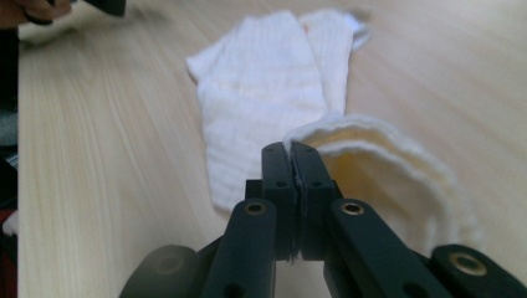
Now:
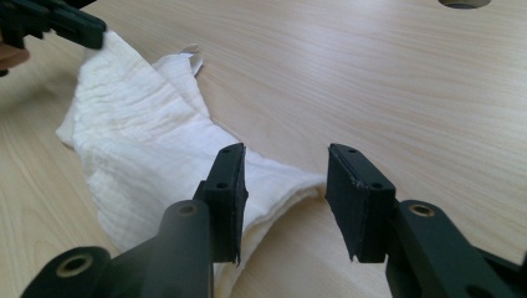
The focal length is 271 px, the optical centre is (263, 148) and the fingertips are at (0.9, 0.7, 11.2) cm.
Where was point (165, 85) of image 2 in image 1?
[312, 65]
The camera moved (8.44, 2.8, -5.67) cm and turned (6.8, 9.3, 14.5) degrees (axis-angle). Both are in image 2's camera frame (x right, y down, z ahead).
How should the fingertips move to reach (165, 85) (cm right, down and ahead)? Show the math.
In image 1: (312, 65)
Lens distortion: small
Corrected for the turn = (312, 65) rotated by (-6.8, -9.3, -14.5) degrees = (250, 96)
Parallax in x = 250 - 165 = 85 px
Pixels from centre = 250 - 263 = -13 px
Depth = (focal length * move right - pixels from centre * move ahead) / parallax = (271 * 8.44 - (-13) * (-5.67)) / 85 = (2287.24 - 73.71) / 85 = 2213.53 / 85 = 26.0 cm
Right of the camera = (x - centre x) * depth / focal length = (165 - 263) * 26.0 / 271 = -9.4 cm
Down from the camera = (y - centre y) * depth / focal length = (85 - 148) * 26.0 / 271 = -6.0 cm
Offset = (right, down, depth) - fingertips = (-9.4, -6.0, 26.0) - (0.9, 0.7, 11.2) = (-10.3, -6.7, 14.8) cm
Between the fingers? no
